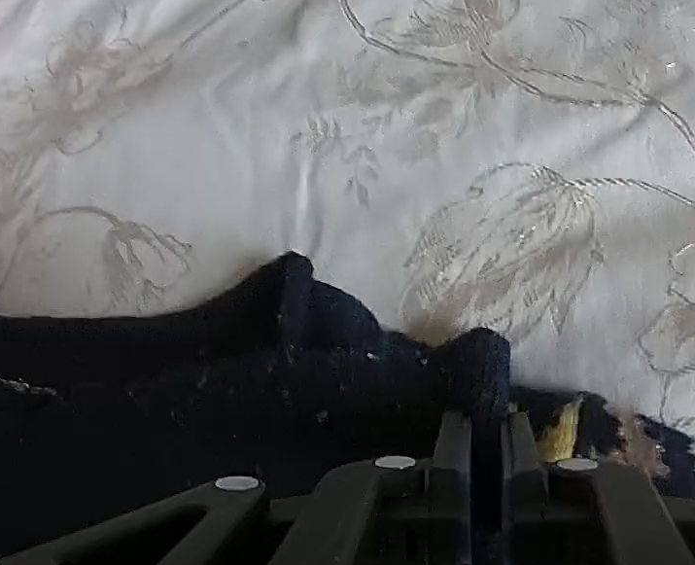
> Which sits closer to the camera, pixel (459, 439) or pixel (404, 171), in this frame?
Pixel (459, 439)
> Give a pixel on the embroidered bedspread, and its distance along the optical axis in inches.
(672, 14), 8 in
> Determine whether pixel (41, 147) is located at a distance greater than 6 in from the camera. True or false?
True
